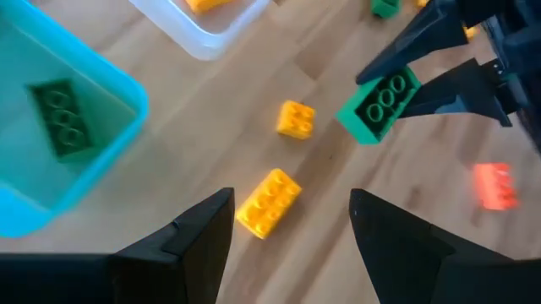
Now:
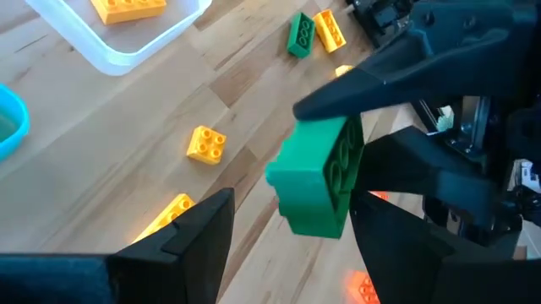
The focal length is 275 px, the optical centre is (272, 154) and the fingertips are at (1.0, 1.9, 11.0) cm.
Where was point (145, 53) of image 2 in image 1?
[234, 32]
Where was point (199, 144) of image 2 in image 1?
[288, 120]
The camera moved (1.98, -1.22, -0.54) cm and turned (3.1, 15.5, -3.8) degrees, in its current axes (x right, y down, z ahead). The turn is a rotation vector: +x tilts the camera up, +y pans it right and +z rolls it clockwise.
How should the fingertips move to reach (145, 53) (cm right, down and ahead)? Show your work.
Match in image 1: (234, 32)
Lens distortion: small
Corrected for the turn = (234, 32) rotated by (-3.1, -15.5, 3.8) degrees = (164, 36)
Parallax in x = 164 - 145 = 19 px
Pixels from centre = 164 - 272 = -108 px
Depth = (focal length × move right - pixels from centre × move ahead) / parallax = (275 × 1.98 - (-108) × (-0.54)) / 19 = (544.5 - 58.32) / 19 = 486.18 / 19 = 25.6 cm
Right of the camera = (x - centre x) × depth / focal length = (145 - 272) × 25.6 / 275 = -11.8 cm
Down from the camera = (y - centre y) × depth / focal length = (53 - 154) × 25.6 / 275 = -9.4 cm
From the fingertips = (right, down, depth) - fingertips = (-11.8, -9.4, 25.6) - (1.0, 1.9, 11.0) = (-12.8, -11.3, 14.6) cm
Would closing now pinch that exact spot? no
